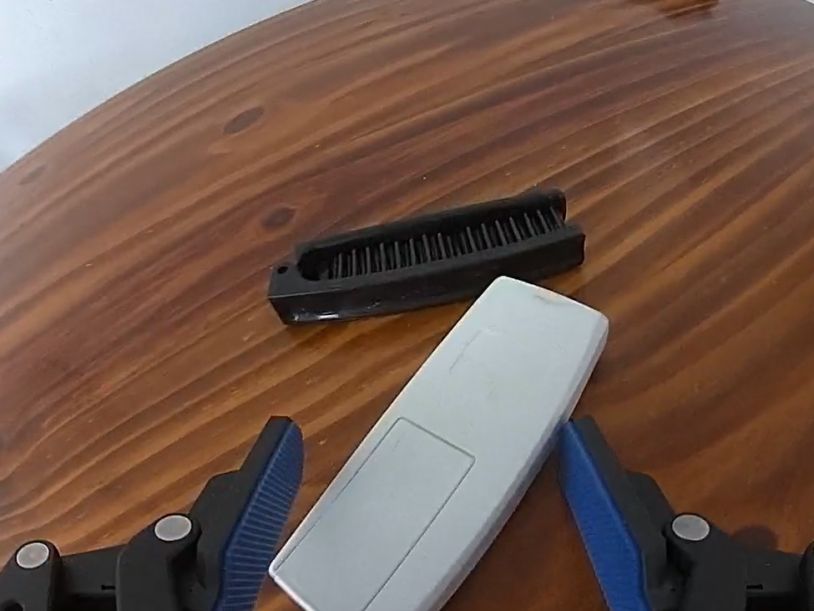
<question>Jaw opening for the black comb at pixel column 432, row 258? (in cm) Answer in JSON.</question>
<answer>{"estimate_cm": 3.0}</answer>
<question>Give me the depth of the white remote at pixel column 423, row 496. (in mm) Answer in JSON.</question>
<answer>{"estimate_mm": 110}</answer>
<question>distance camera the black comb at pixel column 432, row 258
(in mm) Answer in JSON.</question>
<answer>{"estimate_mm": 160}</answer>
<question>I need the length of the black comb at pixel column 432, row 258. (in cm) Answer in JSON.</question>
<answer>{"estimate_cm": 10.1}</answer>
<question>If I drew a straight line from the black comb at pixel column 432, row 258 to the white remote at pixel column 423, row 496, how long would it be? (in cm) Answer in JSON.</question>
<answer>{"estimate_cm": 7.6}</answer>
